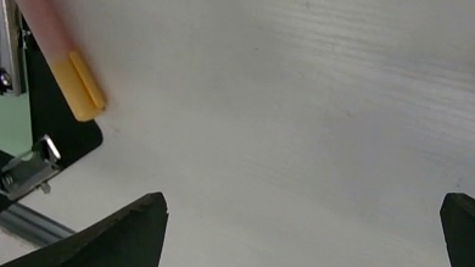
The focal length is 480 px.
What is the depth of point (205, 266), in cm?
34.2
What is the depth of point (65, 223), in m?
0.409
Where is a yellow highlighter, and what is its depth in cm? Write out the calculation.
Location: (78, 85)
Edges: (35, 39), (64, 23)
Size in the image = sqrt((64 - 35)^2 + (39 - 23)^2) = 33 px
Physical size: about 2.0 cm
Depth = focal length * physical size / size in the image = 480 * 2.0 / 33 = 29.1 cm
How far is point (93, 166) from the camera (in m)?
0.359
